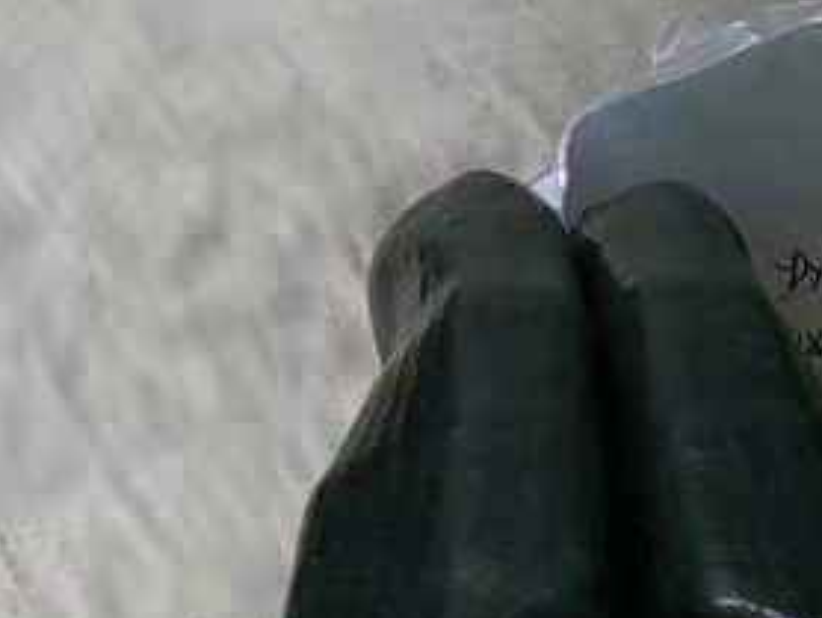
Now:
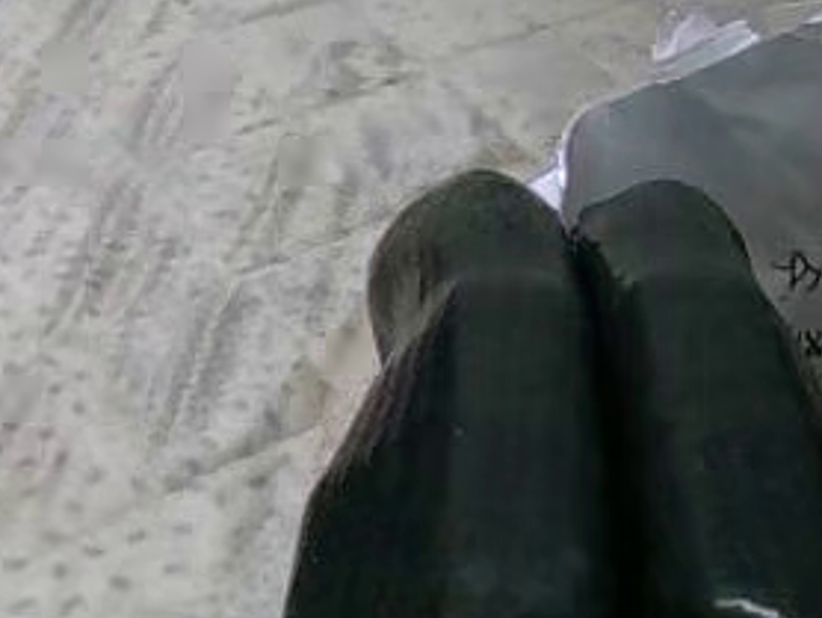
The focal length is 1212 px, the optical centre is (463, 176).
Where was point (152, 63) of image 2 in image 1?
[12, 37]
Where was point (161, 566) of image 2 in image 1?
out of view
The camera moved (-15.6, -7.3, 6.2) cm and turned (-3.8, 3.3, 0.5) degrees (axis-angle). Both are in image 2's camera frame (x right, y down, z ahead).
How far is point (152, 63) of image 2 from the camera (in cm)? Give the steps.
In image 1: (12, 37)
Lens distortion: small
With the camera's turn undone = (12, 37) rotated by (3.8, -3.3, -0.5) degrees = (-76, -45)
Shift in x = -76 - 152 = -228 px
Pixels from centre = -76 - 463 = -539 px
Depth = (focal length · move right - pixels from centre · move ahead) / shift = (1212 · (-15.6) - (-539) · 6.2) / (-228) = (-18907.2 - (-3341.8)) / (-228) = -15565.4 / (-228) = 68.3 cm
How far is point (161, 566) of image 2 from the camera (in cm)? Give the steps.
In image 1: out of view, so can't triangulate
Depth ≈ 46.0 cm
